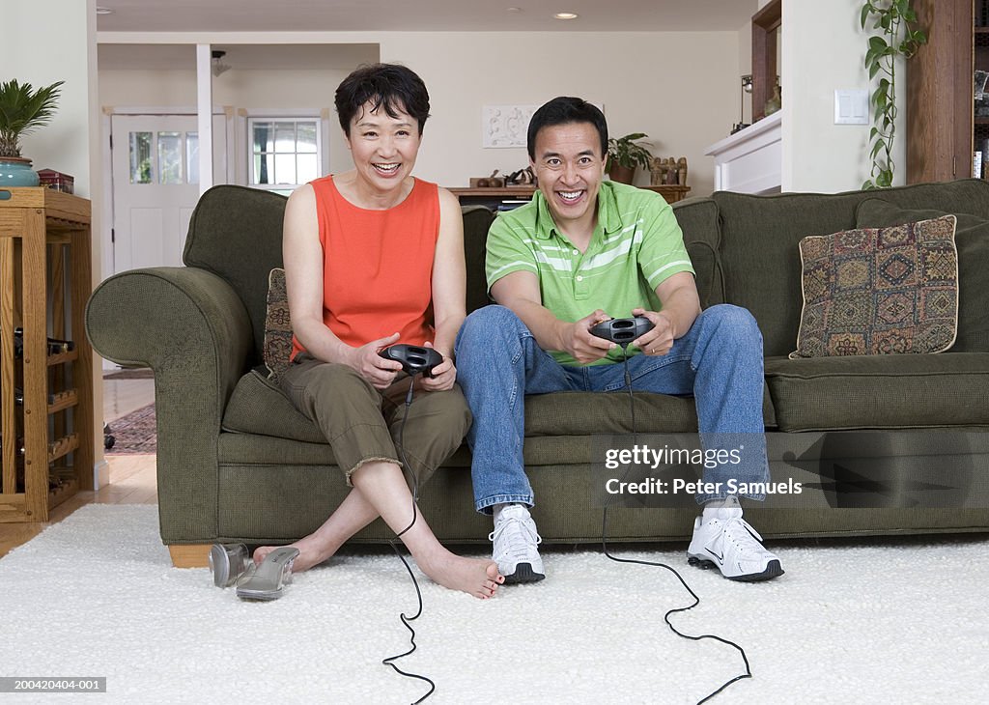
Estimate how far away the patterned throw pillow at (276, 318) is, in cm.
243.0
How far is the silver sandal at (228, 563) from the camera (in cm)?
194.5
